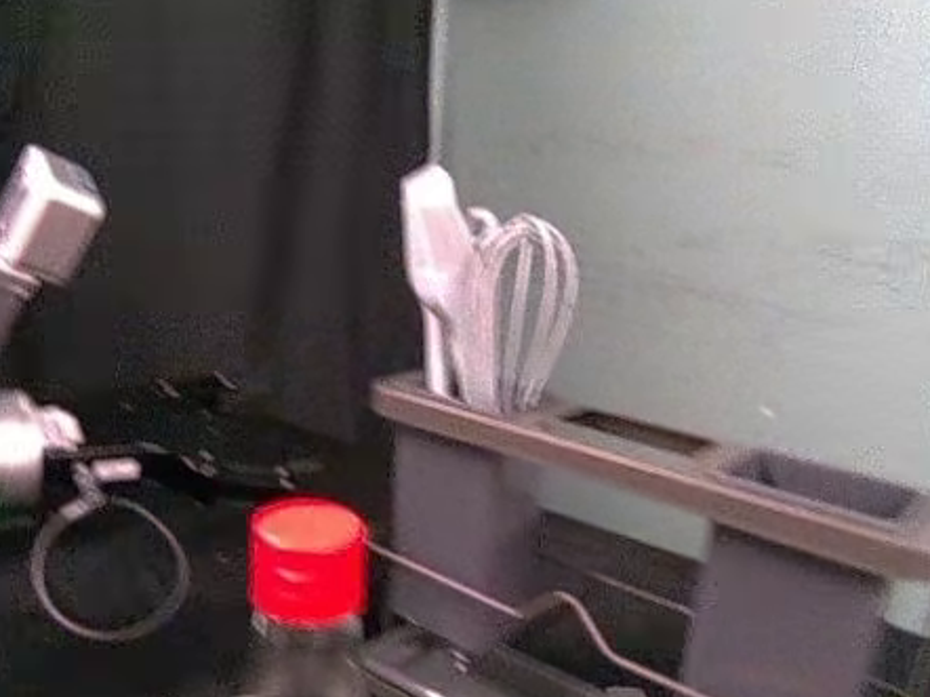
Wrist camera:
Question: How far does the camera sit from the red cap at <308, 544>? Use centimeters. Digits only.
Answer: 20.8

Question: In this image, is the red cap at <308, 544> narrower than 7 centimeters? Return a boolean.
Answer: True

